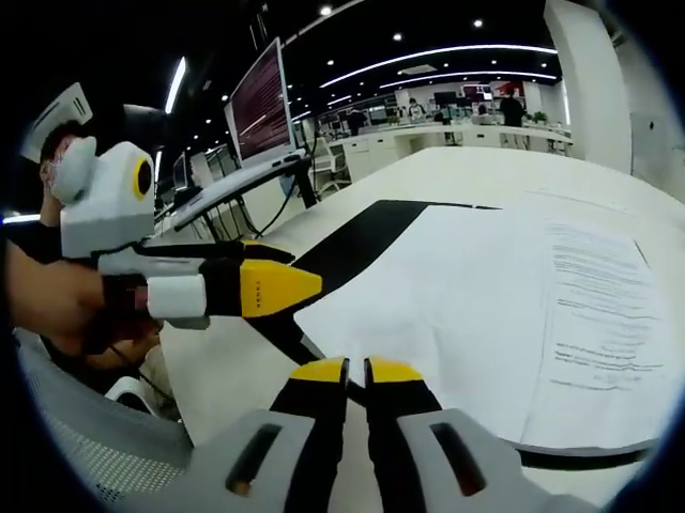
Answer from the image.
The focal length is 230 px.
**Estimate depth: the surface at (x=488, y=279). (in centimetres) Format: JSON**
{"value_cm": 17.5}

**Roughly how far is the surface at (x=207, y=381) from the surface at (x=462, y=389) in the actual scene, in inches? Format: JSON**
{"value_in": 8.3}

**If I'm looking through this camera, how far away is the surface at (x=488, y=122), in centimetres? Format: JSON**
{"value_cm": 271.2}

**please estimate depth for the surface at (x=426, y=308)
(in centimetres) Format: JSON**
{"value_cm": 17.3}

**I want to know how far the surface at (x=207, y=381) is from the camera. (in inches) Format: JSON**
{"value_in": 6.2}

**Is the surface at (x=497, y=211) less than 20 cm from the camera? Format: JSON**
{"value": false}

